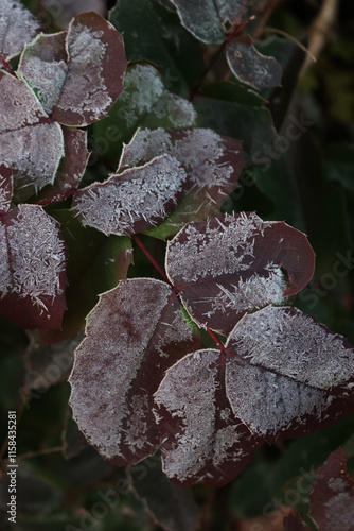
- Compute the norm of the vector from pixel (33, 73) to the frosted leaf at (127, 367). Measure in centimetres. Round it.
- approximately 9 centimeters
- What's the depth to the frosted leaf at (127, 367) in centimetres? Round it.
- approximately 21 centimeters
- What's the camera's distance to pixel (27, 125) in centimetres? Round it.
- approximately 21 centimeters
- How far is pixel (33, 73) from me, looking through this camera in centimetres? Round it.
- approximately 22 centimeters
